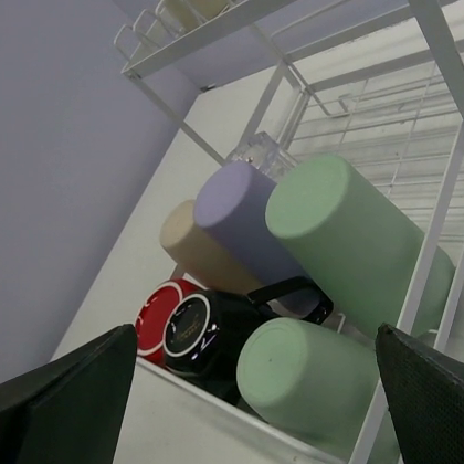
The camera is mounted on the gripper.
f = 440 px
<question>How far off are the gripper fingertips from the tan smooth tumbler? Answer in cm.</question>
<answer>24.2 cm</answer>
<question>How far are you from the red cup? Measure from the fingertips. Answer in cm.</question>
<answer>25.4 cm</answer>
